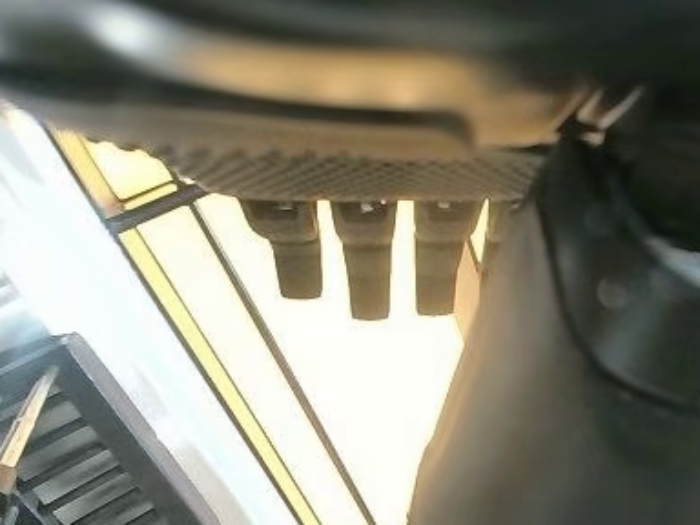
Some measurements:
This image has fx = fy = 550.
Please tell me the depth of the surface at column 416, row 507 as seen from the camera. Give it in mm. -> 71
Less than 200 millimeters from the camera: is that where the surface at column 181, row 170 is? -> yes
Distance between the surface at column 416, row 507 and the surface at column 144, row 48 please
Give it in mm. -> 61
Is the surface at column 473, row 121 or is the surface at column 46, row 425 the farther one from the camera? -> surface at column 46, row 425
